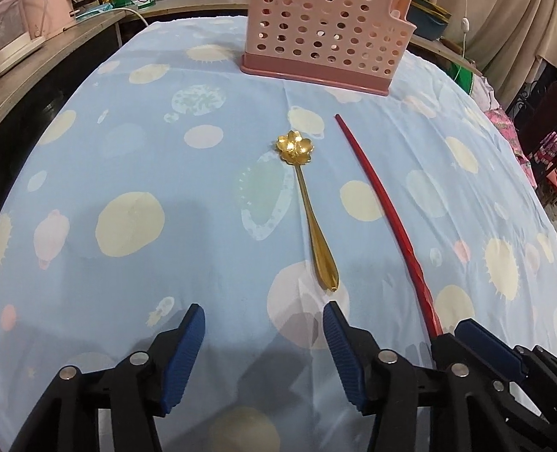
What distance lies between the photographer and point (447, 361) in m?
0.105

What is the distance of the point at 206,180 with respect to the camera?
165 millimetres

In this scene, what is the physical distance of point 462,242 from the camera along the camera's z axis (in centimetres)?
17.4

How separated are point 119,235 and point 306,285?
114 millimetres

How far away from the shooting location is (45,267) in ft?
0.377

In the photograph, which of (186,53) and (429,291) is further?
(186,53)

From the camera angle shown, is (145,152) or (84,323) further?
(145,152)

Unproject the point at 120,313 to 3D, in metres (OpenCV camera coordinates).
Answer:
(-0.083, 0.046, 0.113)

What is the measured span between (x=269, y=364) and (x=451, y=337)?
0.323 feet

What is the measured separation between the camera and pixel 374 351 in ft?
0.260

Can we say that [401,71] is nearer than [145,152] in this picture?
No

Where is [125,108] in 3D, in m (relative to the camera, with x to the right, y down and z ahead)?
(-0.143, -0.115, 0.198)

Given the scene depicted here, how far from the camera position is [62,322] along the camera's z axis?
0.334ft

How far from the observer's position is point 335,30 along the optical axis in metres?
0.206

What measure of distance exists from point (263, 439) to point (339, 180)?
0.170 metres

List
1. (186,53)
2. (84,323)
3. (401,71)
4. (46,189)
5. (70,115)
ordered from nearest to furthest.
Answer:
1. (84,323)
2. (46,189)
3. (70,115)
4. (186,53)
5. (401,71)

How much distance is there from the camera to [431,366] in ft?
0.394

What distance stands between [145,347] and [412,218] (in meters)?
0.192

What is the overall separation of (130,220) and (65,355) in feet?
0.305

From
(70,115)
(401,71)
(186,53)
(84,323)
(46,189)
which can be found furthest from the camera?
(401,71)

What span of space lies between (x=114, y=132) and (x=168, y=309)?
0.533 feet

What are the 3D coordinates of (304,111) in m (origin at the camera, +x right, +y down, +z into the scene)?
(0.024, -0.106, 0.222)

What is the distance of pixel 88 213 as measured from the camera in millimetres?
139
